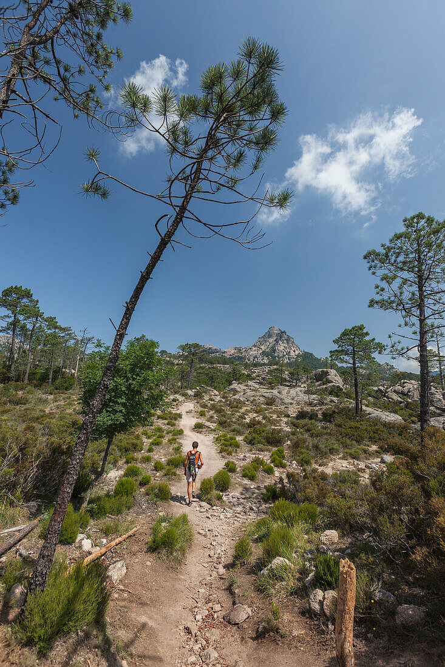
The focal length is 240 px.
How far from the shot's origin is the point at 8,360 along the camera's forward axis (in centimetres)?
4044

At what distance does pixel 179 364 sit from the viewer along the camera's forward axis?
57.0 m

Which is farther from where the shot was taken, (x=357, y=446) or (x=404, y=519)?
(x=357, y=446)

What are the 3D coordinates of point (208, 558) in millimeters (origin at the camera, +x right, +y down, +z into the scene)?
(-321, 5178, 5539)

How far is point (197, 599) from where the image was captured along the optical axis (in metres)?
4.41

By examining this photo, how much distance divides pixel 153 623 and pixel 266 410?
86.2 feet

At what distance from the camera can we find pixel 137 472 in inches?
375

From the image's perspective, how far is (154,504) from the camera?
7434mm

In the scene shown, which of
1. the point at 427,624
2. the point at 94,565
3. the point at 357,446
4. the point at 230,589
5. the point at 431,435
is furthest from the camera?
the point at 357,446

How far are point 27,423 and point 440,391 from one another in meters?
47.0

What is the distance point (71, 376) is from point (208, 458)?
40372 millimetres

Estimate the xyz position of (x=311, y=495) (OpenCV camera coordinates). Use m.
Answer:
(2.76, 5.00, 7.45)

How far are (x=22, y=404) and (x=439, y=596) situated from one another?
29.5 meters

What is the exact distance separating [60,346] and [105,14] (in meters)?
43.0

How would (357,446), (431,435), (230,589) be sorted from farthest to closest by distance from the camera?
(357,446)
(431,435)
(230,589)

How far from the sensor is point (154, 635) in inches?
138

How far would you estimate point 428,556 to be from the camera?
313 centimetres

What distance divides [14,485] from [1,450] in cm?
94

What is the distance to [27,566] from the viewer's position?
3.79 meters

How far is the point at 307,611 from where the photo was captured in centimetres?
350

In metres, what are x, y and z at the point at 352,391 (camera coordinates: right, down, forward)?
(20.94, 9.34, 38.88)

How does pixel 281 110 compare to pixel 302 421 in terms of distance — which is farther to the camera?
pixel 302 421
